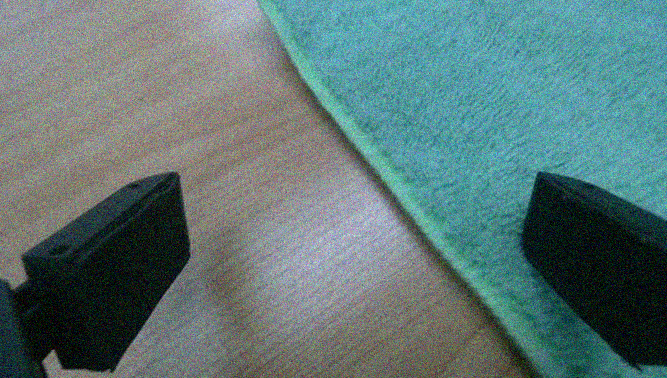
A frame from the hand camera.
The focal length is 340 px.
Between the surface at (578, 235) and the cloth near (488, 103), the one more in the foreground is the surface at (578, 235).
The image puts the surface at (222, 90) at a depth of 13.0 cm.
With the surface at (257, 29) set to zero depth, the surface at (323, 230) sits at -3.7 cm.
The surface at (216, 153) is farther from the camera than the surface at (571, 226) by 4.8 cm.
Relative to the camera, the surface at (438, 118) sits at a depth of 10.3 cm.
